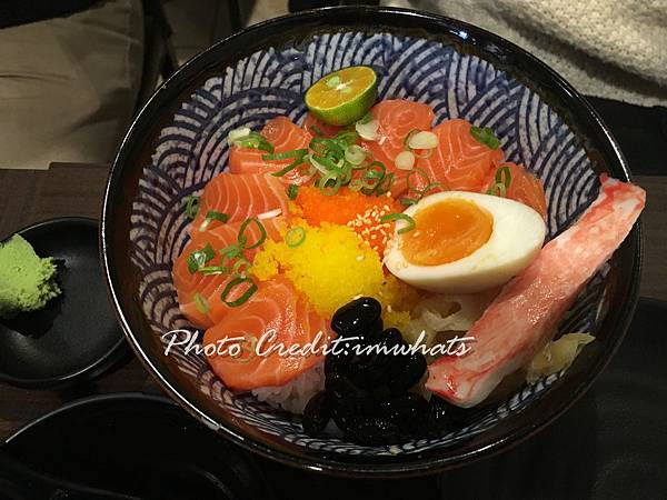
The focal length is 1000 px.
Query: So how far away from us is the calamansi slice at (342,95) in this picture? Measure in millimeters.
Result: About 379mm.
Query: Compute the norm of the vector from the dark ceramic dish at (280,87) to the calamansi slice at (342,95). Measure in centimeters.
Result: About 2.6cm.
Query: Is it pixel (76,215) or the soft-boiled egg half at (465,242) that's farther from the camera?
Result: Pixel (76,215).
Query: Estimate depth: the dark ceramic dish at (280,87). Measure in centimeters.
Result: About 38.7cm.
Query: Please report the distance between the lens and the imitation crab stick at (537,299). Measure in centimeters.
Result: About 32.2cm.
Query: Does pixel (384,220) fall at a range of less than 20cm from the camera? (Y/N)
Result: N.
